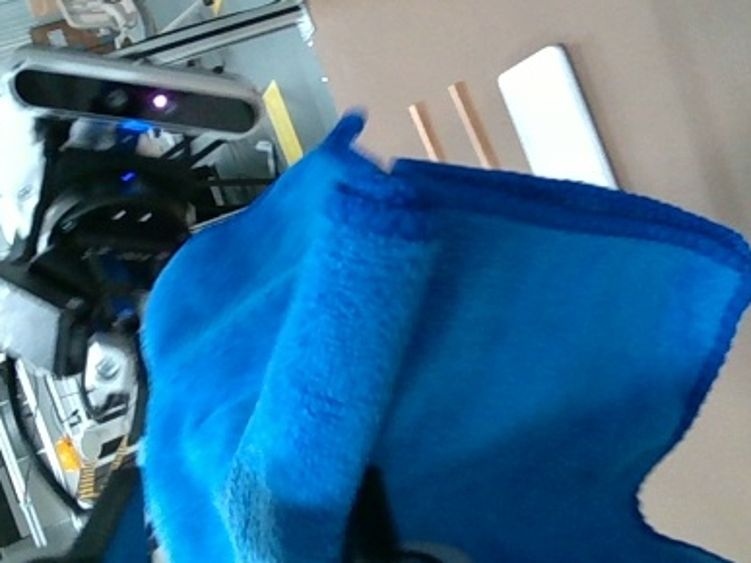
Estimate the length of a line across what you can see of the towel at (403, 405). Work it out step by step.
True size ≈ 11.9 cm
Edges: (150, 405), (699, 405)
Size in the image = 699 − 150 = 549 px
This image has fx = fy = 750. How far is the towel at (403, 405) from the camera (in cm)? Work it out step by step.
Distance = focal length × true size ÷ size in the image = 750 × 11.9 ÷ 549 = 16.3 cm
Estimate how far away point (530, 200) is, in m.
0.147
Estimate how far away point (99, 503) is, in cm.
14.2
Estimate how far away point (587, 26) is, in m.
0.688
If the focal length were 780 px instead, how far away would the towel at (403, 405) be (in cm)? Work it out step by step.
Distance = focal length × true size ÷ size in the image = 780 × 11.9 ÷ 549 = 16.9 cm
